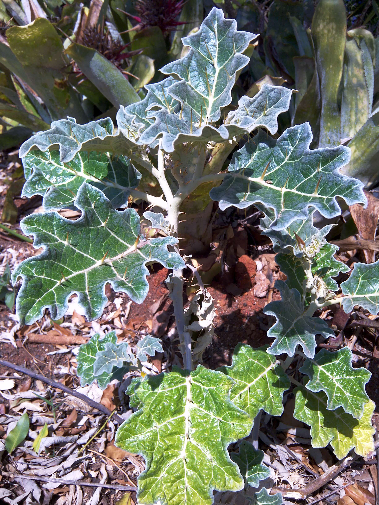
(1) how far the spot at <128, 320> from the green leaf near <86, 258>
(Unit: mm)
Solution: 308 mm.
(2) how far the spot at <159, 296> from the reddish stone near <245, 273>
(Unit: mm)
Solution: 137 mm.
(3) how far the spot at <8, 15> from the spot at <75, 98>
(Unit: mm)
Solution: 184 mm.
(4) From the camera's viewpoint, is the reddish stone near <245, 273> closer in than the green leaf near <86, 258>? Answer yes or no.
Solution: No.
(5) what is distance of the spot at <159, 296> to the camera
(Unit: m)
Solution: 0.757 m.
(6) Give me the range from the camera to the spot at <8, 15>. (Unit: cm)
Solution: 86.2 cm.
